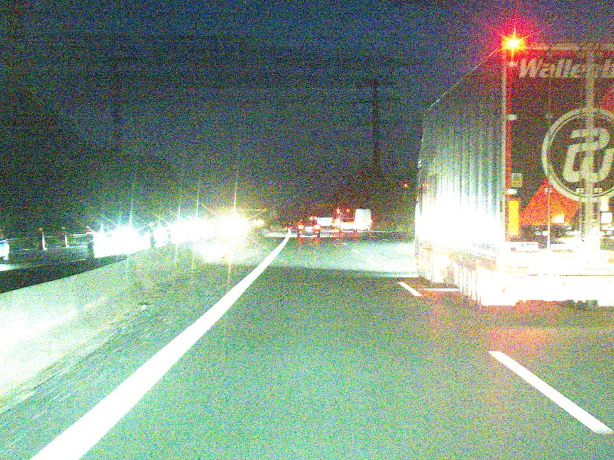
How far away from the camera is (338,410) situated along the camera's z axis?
37.7 feet

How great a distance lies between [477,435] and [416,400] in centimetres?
206

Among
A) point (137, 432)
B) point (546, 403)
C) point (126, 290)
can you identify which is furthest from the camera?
point (126, 290)

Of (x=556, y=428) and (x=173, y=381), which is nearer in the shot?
(x=556, y=428)

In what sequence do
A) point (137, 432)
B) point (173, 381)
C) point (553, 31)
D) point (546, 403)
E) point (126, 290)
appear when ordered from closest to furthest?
point (137, 432), point (546, 403), point (173, 381), point (553, 31), point (126, 290)

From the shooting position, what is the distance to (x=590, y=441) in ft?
32.6

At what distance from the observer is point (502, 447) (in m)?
9.61

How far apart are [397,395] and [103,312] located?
7923 mm

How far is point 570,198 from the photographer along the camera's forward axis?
62.3 feet

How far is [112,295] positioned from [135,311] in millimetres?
2019

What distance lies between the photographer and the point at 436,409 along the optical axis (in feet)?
38.0

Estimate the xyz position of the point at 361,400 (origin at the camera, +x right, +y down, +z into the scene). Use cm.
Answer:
(47, 144, 1211)

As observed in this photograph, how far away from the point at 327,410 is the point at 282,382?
2155 mm

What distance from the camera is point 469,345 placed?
17.6 m

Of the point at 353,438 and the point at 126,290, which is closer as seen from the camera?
the point at 353,438

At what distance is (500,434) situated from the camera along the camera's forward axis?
10345 mm

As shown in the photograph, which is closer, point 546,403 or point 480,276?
point 546,403

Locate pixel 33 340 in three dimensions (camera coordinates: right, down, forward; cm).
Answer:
(-269, 108, 1403)

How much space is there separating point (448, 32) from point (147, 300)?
8691 millimetres

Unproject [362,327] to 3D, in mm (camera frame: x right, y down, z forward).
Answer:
(801, 1399, 20455)

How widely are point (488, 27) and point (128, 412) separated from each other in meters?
9.59

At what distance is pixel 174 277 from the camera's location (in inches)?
1372

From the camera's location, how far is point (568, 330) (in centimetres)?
1979
